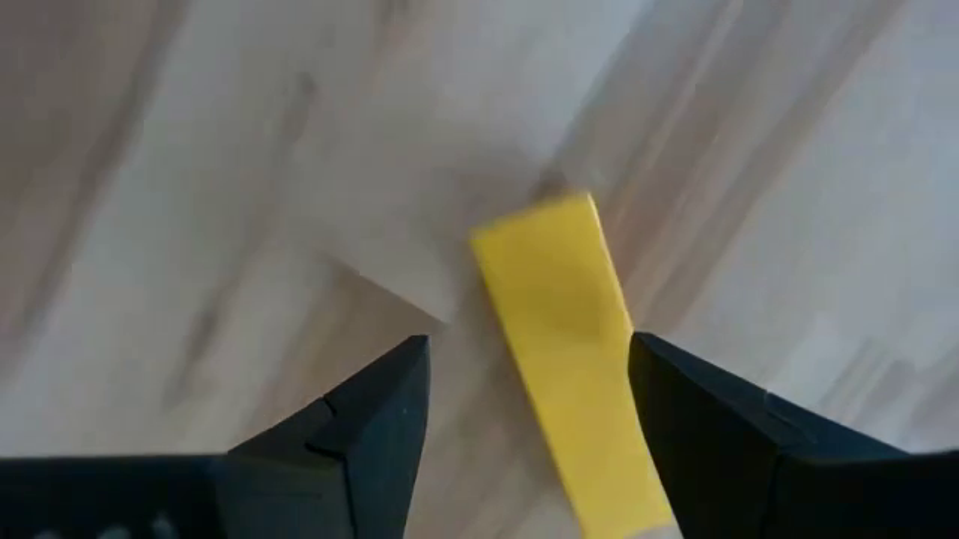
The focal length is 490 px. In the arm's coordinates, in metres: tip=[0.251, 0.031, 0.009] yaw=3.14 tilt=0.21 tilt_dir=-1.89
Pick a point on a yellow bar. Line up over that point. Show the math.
Yellow bar: pixel (567, 349)
Spot straight below the gripper: (530, 344)
Error right in the picture ≈ 0.009 m
Error up in the picture ≈ -0.002 m
Picture right, in the arm's axes = (cos(yaw), sin(yaw)) = (cos(3.14), sin(3.14)) = (-1.000, 0.002)
Picture up, in the arm's axes = (-sin(yaw), cos(yaw)) = (-0.002, -1.000)
Move = error right · picture right + error up · picture up = 0.009 · (-1.000, 0.002) + (-0.002) · (-0.002, -1.000) = (-0.009, 0.002) m
Goal = tip + move = (0.251, 0.031) + (-0.009, 0.002) = (0.242, 0.033) m
Distance to move = √((-0.009)² + 0.002²) = 0.009 m
Lined up to begin with (within 0.02 m)? 0.009 < 0.02, so yes
